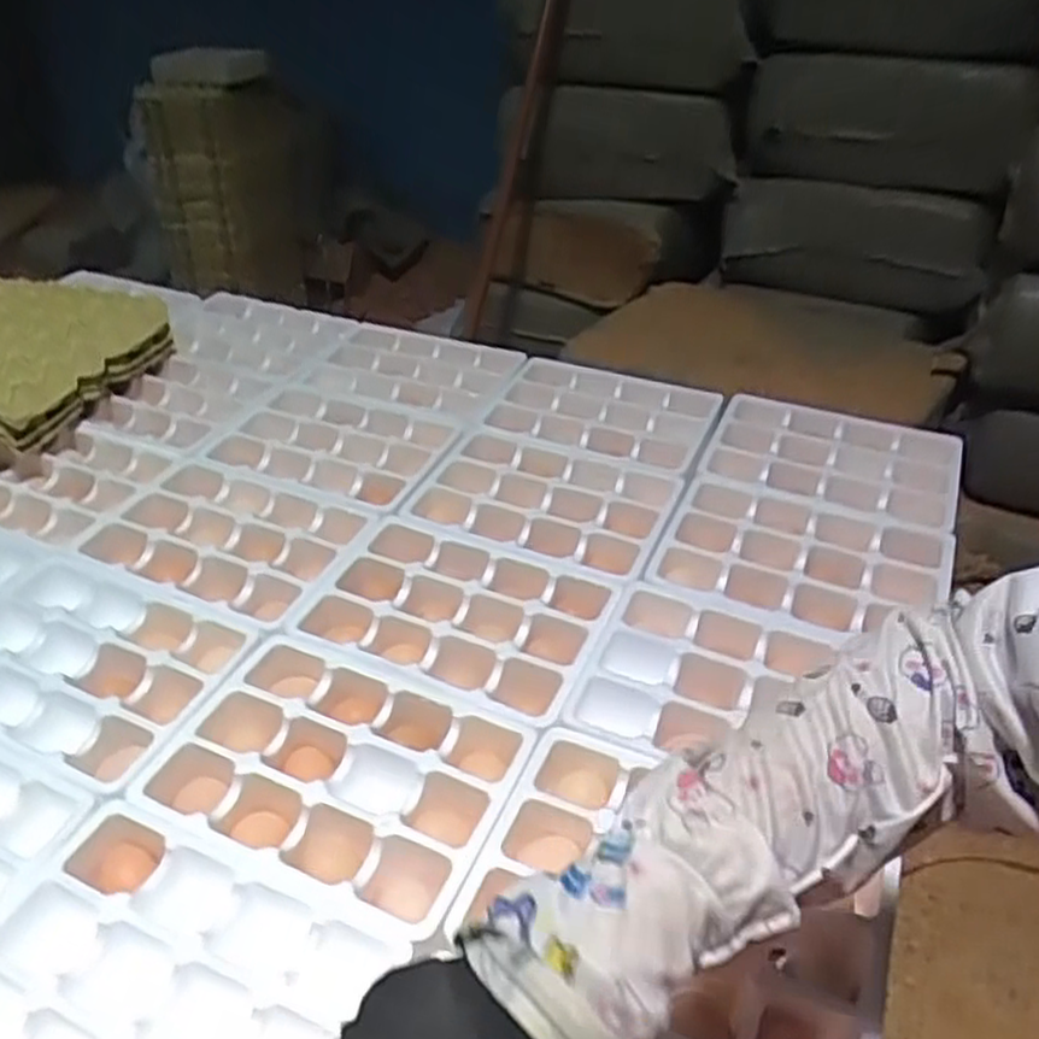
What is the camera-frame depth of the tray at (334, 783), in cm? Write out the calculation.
Opposite edges: (207, 712), (483, 842)
Real span parallel to the image plane ≈ 22.1 cm
Apparent span = √((483 - 207)² + (842 - 712)²) = 305 px
Focal length ≈ 880 px
Depth = focal length × real span / apparent span = 880 × 22.1 / 305 = 63.8 cm
